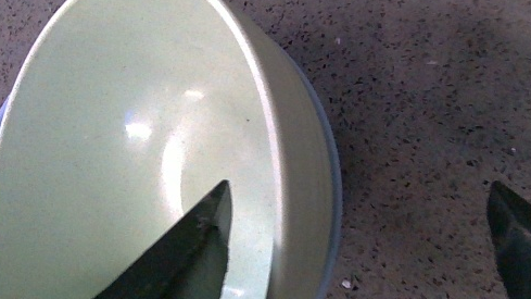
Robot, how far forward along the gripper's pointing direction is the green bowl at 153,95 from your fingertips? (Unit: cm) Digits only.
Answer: 8.2
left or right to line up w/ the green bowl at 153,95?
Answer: left
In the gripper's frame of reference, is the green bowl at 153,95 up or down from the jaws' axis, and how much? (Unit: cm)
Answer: down 2.2
